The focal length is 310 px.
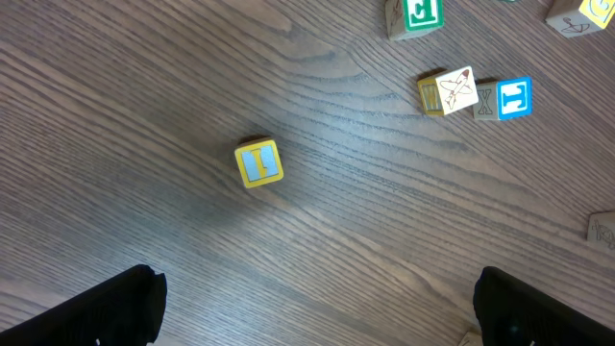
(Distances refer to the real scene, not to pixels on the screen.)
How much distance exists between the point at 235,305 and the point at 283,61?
8.33 inches

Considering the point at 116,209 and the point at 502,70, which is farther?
the point at 502,70

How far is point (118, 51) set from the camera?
0.738 feet

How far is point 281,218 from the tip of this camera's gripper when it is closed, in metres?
0.174

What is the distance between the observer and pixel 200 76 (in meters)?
0.236

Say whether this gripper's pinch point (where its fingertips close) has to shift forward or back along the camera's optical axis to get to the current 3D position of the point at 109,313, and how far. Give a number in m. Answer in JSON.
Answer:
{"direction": "back", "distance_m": 0.021}

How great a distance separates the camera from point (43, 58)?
21.9cm

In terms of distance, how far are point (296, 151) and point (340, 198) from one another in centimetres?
5.7

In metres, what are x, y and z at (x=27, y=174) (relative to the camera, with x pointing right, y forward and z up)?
(-0.212, 0.231, 0.000)

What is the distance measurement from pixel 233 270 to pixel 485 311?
0.720 feet

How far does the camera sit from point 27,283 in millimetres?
247

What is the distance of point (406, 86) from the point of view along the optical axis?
26.2 centimetres

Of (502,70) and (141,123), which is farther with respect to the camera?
(502,70)

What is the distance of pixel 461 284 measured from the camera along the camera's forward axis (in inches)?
12.14

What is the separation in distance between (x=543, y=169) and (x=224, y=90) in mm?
302

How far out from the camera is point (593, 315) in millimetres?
342

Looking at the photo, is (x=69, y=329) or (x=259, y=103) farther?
(x=259, y=103)

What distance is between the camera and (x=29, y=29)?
0.215 meters

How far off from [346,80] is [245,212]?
13.7cm

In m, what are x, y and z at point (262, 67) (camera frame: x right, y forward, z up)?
(-0.036, 0.242, 0.082)

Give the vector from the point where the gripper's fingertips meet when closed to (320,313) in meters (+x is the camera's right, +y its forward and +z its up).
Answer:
(0.011, 0.196, -0.097)

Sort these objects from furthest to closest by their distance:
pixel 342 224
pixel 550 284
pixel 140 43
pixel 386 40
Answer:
pixel 550 284
pixel 342 224
pixel 386 40
pixel 140 43

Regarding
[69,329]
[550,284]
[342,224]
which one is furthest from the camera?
[550,284]

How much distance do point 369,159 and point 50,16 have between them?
0.257m

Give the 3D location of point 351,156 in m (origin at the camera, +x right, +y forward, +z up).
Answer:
(0.036, 0.266, 0.015)

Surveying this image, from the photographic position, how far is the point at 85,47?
0.727 feet

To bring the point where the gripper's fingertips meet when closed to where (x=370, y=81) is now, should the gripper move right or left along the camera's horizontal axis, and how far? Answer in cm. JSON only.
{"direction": "right", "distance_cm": 5.1}
